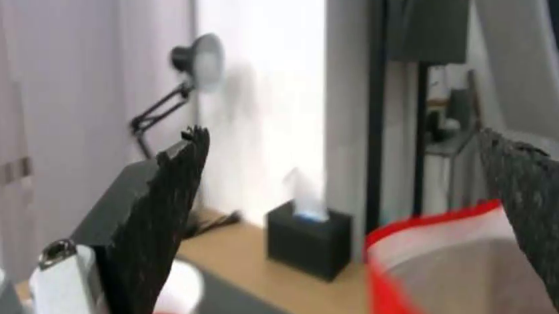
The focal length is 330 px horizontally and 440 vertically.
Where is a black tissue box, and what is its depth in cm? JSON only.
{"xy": [317, 247], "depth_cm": 78.7}
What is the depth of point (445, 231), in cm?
32.4
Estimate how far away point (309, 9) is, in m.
0.889
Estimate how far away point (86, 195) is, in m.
1.182
